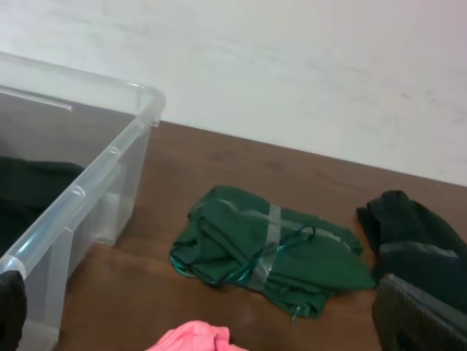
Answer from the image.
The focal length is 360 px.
- Someone wants to drag the container at (72, 115) to the green garment at (219, 249). Do they drag it right or left in the picture? Return JSON.
- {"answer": "right"}
- in this photo, which way does the pink cloth at (193, 348) have to slide to end up at the container at (72, 115): right or left? Return JSON.
- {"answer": "left"}
- Tell me whether the container at (72, 115) needs to go down or up in the image to reach the green garment at (219, 249). Return JSON.
- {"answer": "down"}
- So to get the container at (72, 115) to the pink cloth at (193, 348), are we moving it closer to the camera or farther from the camera? Return JSON.
- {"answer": "closer"}
- Considering only the image's vertical axis, to reach the green garment at (219, 249), which way does the pink cloth at (193, 348) need to move? Return JSON.
- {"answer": "up"}
